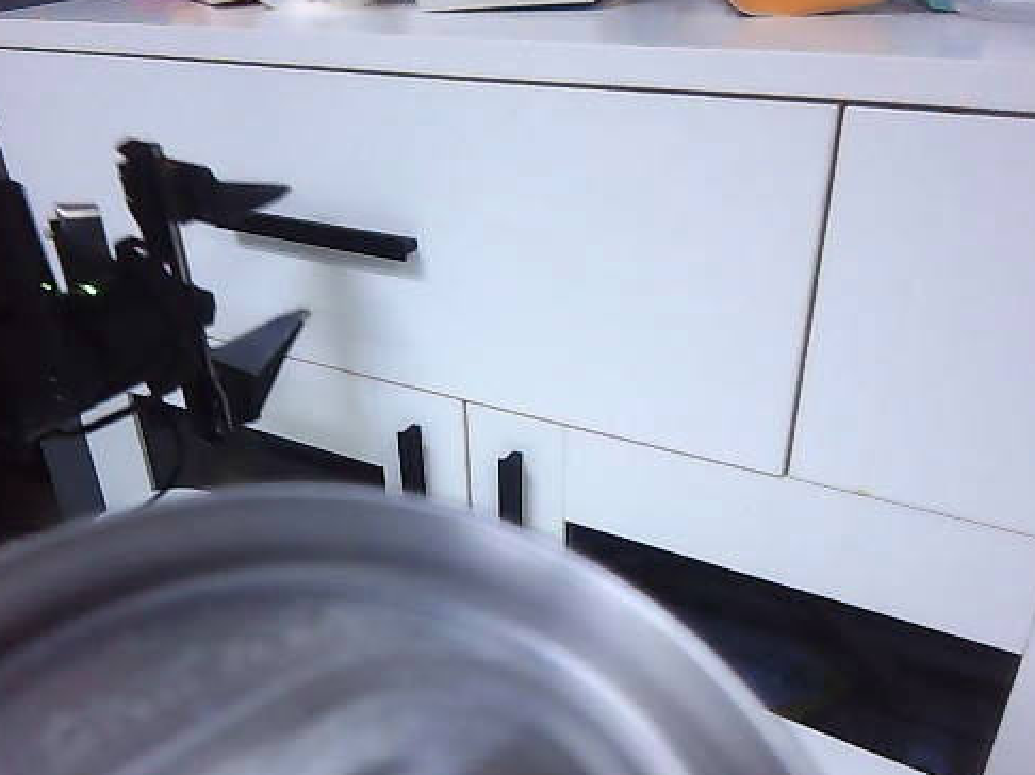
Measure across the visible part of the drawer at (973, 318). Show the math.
Actual size ≈ 18.6 cm
Endpoints: (960, 515), (987, 118)
Size in pixels = sqrt((987 - 960)^2 + (515 - 118)^2) = 398 px
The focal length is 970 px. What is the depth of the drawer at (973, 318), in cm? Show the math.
Depth = focal length * actual size / size in pixels = 970 * 18.6 / 398 = 45.3 cm
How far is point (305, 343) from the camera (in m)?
0.66
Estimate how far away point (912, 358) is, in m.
0.45
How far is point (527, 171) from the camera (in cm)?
50.7
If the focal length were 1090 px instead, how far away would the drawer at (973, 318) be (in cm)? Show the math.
Depth = focal length * actual size / size in pixels = 1090 * 18.6 / 398 = 50.9 cm
